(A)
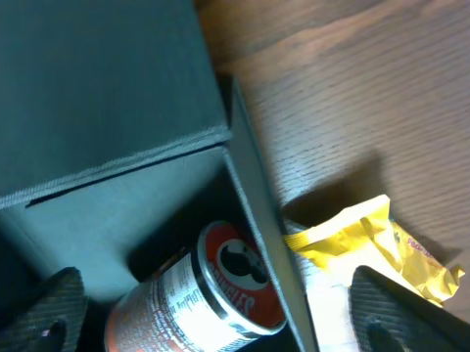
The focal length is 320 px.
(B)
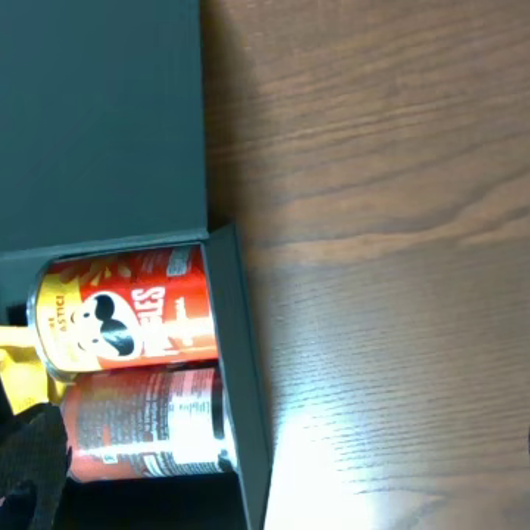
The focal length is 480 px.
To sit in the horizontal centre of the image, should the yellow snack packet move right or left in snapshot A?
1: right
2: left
2
